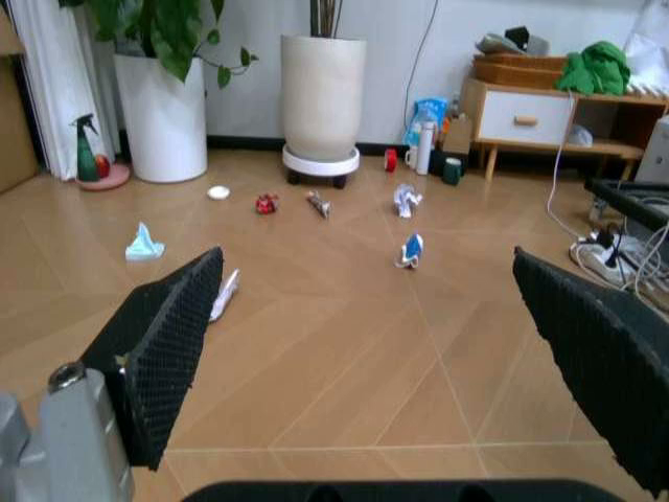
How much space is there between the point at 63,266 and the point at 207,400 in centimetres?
68.0

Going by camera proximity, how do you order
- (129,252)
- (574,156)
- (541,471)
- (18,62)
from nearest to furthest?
(541,471) < (129,252) < (18,62) < (574,156)

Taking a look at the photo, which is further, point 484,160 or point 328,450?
point 484,160

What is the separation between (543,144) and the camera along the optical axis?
179.5 centimetres

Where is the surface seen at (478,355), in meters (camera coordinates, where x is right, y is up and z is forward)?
(0.378, -0.194, 0.850)

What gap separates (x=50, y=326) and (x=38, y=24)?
1072 mm

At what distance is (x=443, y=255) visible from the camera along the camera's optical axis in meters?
1.220

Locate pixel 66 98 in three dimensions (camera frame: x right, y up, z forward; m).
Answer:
(-1.145, 0.503, 1.441)

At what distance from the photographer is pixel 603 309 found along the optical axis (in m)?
0.085

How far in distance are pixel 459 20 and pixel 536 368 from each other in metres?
1.611

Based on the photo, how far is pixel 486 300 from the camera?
3.375ft

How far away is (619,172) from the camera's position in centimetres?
204.9

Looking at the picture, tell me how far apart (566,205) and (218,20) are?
1962mm

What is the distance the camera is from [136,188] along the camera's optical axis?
4.935 feet

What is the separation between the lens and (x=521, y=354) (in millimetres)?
860

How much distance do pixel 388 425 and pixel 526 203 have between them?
4.537ft

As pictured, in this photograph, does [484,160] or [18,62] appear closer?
[18,62]

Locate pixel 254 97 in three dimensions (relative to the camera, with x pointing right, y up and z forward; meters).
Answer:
(-0.443, 0.684, 1.962)

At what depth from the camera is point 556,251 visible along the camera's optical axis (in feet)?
4.271

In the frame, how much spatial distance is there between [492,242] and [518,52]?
87.3cm

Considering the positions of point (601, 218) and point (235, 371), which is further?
point (601, 218)

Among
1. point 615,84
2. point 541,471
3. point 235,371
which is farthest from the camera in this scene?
point 615,84

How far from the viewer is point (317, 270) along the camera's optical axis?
1.097 meters
